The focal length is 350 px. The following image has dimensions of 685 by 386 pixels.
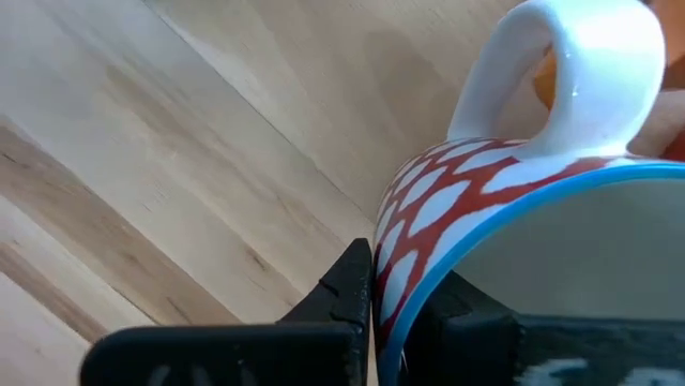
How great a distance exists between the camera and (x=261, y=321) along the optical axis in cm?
23.2

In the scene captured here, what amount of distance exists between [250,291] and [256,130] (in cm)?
10.4

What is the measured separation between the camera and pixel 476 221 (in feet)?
0.22

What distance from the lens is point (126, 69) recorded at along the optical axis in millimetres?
206

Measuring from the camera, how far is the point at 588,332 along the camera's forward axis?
0.04 meters

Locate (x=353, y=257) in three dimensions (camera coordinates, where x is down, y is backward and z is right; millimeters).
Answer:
(16, -89, 1)

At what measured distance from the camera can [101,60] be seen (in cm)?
20.6

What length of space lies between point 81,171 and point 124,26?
0.09 metres

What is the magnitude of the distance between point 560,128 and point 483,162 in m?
0.02

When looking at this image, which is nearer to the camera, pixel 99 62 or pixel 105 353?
pixel 105 353

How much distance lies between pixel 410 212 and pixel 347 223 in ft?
0.42

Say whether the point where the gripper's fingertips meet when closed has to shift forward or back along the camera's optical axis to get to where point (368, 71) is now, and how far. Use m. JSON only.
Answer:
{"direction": "forward", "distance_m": 0.051}

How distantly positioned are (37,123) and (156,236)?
0.10 m

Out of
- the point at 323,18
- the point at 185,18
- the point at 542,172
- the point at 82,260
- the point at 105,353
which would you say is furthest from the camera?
the point at 82,260

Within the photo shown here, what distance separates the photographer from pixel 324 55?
0.524ft

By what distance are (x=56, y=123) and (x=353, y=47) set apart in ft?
0.63

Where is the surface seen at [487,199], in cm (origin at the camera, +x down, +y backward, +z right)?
(0.1, -6.9, 2.8)

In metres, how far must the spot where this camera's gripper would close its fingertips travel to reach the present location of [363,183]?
0.07

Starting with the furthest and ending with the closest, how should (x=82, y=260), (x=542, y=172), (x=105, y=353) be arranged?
1. (x=82, y=260)
2. (x=542, y=172)
3. (x=105, y=353)

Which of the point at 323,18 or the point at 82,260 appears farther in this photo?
the point at 82,260

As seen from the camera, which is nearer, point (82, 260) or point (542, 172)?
point (542, 172)

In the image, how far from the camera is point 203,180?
0.711ft

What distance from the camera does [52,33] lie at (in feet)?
0.67

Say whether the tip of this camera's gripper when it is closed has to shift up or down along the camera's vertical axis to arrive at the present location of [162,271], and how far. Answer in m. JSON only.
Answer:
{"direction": "down", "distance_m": 0.033}

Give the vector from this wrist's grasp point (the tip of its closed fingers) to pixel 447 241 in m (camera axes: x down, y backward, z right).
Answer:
(-0.009, 0.041, 0.009)

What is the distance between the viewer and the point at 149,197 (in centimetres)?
21.9

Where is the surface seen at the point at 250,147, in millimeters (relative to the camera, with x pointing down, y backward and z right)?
(-28, -212, -60)
